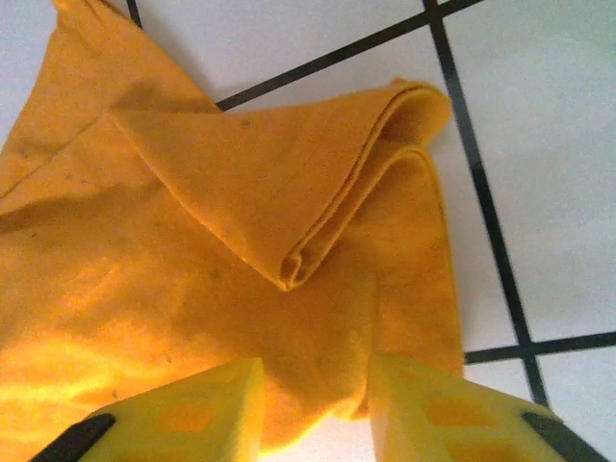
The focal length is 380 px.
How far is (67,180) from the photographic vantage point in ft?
0.485

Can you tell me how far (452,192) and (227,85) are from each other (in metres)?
0.084

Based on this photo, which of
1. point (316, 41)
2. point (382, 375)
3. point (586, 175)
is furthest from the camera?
point (316, 41)

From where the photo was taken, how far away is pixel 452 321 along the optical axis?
4.26 inches

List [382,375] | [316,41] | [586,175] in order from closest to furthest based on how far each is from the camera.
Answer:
[382,375]
[586,175]
[316,41]

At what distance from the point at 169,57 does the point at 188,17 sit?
0.050 feet

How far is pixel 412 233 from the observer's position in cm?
10.7

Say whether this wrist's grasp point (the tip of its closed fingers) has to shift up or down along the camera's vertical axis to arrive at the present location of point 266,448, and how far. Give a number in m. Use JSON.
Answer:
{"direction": "down", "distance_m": 0.028}

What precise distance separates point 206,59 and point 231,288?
0.081 metres

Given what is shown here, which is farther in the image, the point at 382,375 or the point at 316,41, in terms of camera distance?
the point at 316,41

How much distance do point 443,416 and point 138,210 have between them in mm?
117

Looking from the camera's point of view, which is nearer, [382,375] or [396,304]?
[382,375]

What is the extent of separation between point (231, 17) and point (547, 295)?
13.3 centimetres

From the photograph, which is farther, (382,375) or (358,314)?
(358,314)

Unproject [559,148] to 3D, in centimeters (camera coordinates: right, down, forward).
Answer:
(6.7, -2.3, 10.1)

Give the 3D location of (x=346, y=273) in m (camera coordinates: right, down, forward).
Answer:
(0.011, 0.011, 0.112)

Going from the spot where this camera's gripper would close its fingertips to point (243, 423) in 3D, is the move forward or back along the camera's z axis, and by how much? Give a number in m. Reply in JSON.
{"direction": "back", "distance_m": 0.025}

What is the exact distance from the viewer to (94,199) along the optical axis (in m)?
0.145

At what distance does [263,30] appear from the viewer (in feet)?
0.415

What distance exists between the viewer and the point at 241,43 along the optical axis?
13.0 cm

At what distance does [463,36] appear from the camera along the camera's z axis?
106 mm

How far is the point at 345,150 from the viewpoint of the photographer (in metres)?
0.098

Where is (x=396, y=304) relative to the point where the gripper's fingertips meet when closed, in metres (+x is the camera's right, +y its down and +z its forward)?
(0.024, -0.014, 0.017)

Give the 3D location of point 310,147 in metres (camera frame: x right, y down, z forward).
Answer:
(0.001, -0.024, 0.105)

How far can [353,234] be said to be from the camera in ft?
0.364

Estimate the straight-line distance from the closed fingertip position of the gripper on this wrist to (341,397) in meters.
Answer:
0.018

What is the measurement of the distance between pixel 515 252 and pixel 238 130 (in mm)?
89
